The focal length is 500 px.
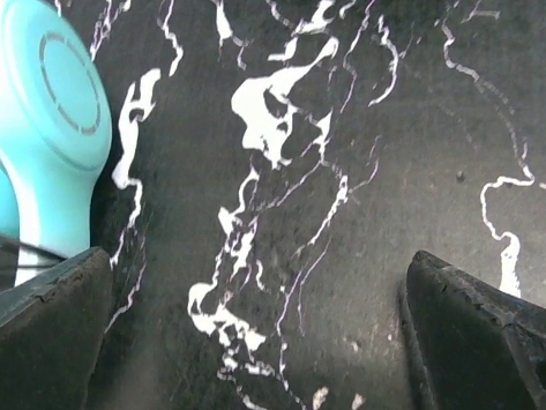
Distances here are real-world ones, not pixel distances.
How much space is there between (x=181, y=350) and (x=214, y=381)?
1.5cm

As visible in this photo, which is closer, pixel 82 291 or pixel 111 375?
pixel 82 291

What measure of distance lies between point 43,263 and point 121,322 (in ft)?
0.144

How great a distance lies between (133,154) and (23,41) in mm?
63

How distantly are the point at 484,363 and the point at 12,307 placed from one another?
9.4cm

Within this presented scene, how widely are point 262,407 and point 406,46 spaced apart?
14.2 centimetres

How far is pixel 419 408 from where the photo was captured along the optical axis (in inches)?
5.95

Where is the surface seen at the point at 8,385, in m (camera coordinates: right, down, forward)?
(-0.047, 0.032, 0.088)

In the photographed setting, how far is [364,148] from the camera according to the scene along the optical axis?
0.597 feet

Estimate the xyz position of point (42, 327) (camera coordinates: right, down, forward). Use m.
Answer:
(-0.047, 0.025, 0.101)

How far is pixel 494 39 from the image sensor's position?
189 millimetres

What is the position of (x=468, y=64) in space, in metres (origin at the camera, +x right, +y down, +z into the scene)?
(0.073, -0.053, 0.187)

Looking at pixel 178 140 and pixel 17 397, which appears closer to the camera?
pixel 17 397

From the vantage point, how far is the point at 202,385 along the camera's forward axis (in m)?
0.163

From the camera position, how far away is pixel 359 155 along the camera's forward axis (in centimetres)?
18.1

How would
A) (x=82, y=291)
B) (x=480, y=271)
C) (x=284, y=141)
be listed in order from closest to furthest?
(x=82, y=291) → (x=480, y=271) → (x=284, y=141)

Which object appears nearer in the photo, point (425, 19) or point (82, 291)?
point (82, 291)

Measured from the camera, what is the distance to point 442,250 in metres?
0.166

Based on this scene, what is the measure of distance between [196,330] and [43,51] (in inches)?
3.97

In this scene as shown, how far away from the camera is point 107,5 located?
0.224 m

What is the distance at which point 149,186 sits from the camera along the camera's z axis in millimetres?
190

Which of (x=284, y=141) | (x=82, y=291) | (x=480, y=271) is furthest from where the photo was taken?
(x=284, y=141)

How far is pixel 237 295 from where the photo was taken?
0.171 m
